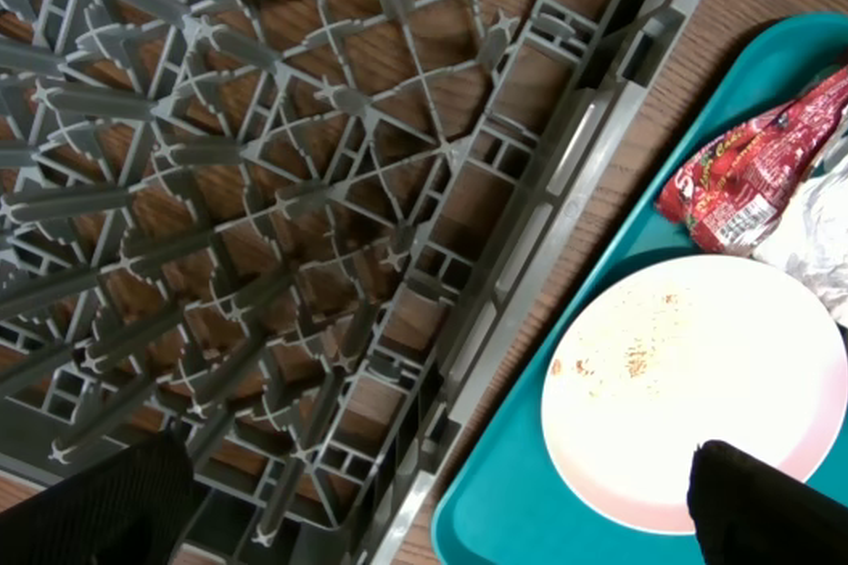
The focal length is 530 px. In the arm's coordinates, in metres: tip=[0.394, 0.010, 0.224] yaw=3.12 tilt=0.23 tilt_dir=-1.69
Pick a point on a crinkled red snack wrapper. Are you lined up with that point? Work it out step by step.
Crinkled red snack wrapper: pixel (771, 153)
Spot straight below the gripper: (432, 251)
Gap right in the picture ≈ 0.189 m
Gap up in the picture ≈ 0.058 m
Picture right, in the arm's axes = (cos(yaw), sin(yaw)) = (cos(3.12), sin(3.12)) = (-1.000, 0.022)
Picture up, in the arm's axes = (-sin(yaw), cos(yaw)) = (-0.022, -1.000)
Move = gap right × picture right + gap up × picture up = 0.189 × (-1.000, 0.022) + 0.058 × (-0.022, -1.000) = (-0.190, -0.054) m
Goal = tip + move = (0.394, 0.010) + (-0.190, -0.054) = (0.204, -0.044) m
Distance to move = √((-0.190)² + (-0.054)²) = 0.198 m
Lined up (within 0.02 m)? 0.198 ≥ 0.02, so no
